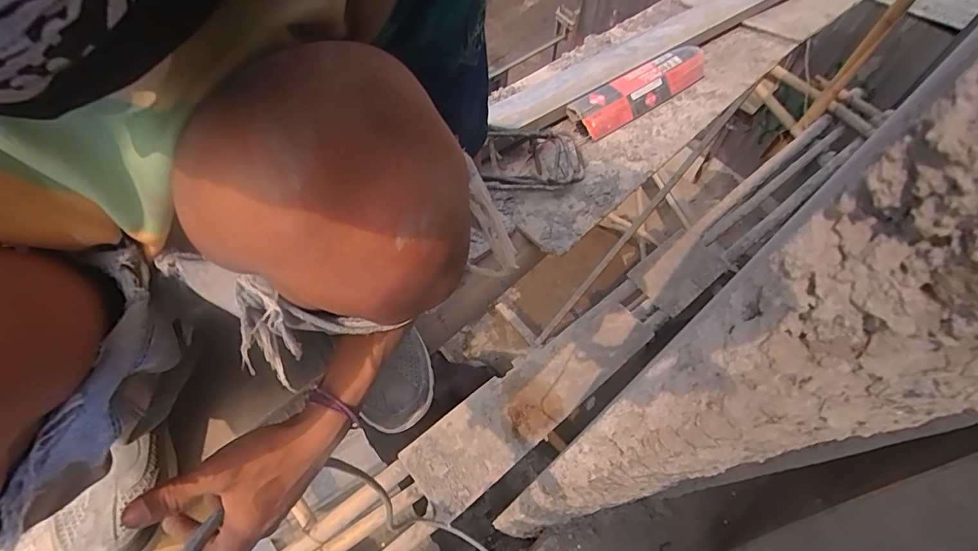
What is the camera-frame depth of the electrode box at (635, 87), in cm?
81.1
